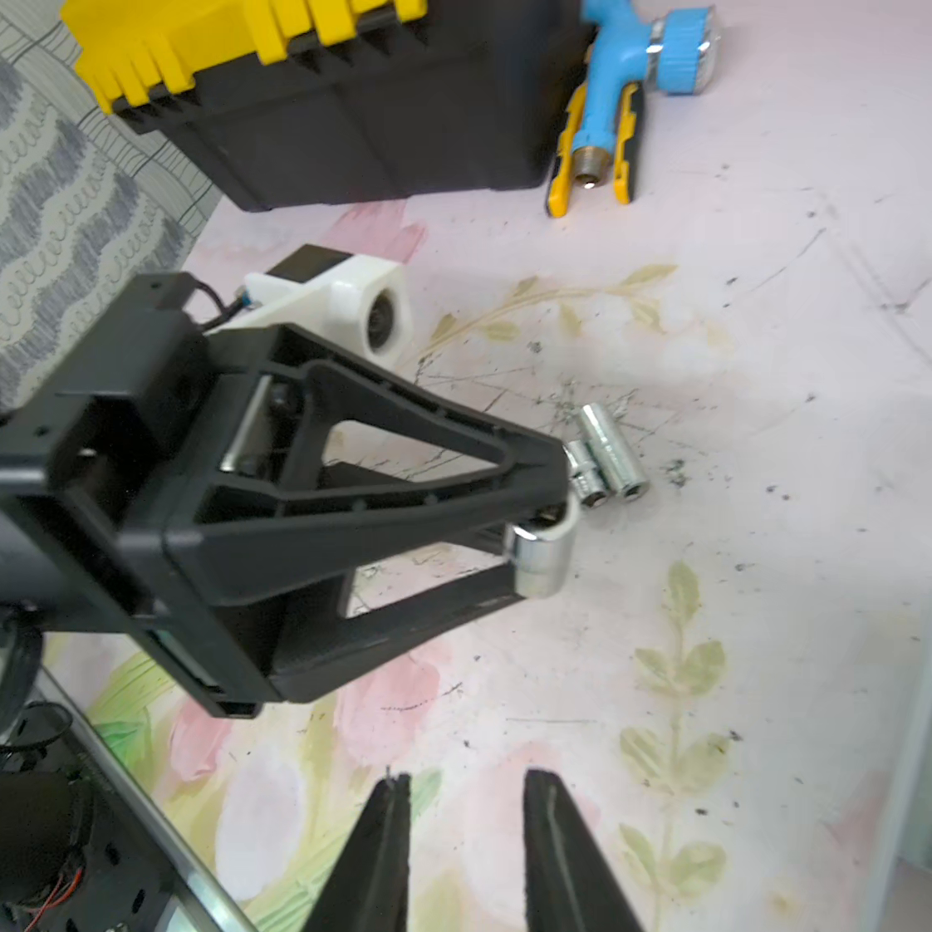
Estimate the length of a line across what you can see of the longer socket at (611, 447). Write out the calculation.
Real span ≈ 4.9 cm
Edge pixels: (589, 404), (636, 497)
Span in the image = √((636 − 589)² + (497 − 404)²) = 104 px
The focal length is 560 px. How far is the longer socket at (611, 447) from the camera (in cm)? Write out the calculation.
Distance from the camera = focal length × real span ÷ span in the image = 560 × 4.9 ÷ 104 = 26.4 cm
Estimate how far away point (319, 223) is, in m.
0.479
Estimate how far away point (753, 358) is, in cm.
26.4
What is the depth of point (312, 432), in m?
0.140
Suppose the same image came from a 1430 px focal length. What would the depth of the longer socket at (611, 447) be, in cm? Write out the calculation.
Distance from the camera = focal length × real span ÷ span in the image = 1430 × 4.9 ÷ 104 = 67.4 cm
